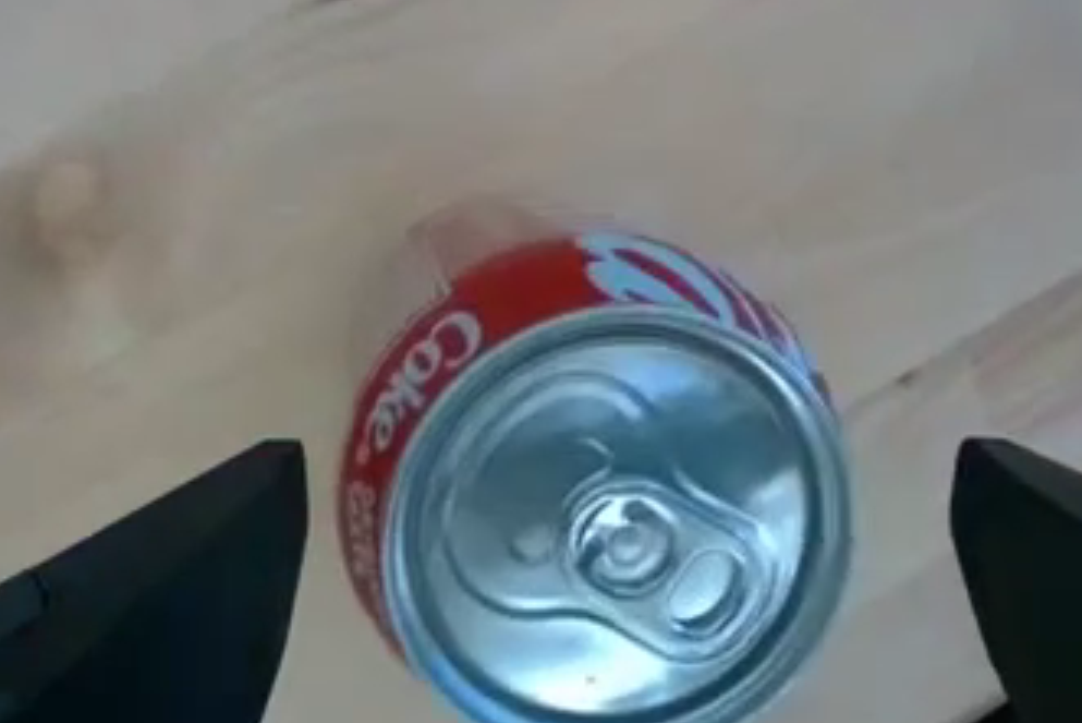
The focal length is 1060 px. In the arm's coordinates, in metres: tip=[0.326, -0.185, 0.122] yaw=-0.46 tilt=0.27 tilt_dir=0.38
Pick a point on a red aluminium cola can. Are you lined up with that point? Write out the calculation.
Red aluminium cola can: pixel (599, 534)
Going straight down, the gripper lands at: (569, 426)
Error right in the image ≈ 0.004 m
Error up in the image ≈ -0.015 m
Image right, in the arm's axes = (cos(yaw), sin(yaw)) = (cos(-0.46), sin(-0.46)) = (0.896, -0.444)
Image up, in the arm's axes = (-sin(yaw), cos(yaw)) = (0.444, 0.896)
Move = error right × image right + error up × image up = 0.004 × (0.896, -0.444) + (-0.015) × (0.444, 0.896) = (-0.003, -0.015) m
Goal = tip + move = (0.326, -0.185) + (-0.003, -0.015) = (0.323, -0.200) m
Length of the move = √((-0.003)² + (-0.015)²) = 0.015 m
Lined up (within 0.02 m)? 0.015 < 0.02, so yes
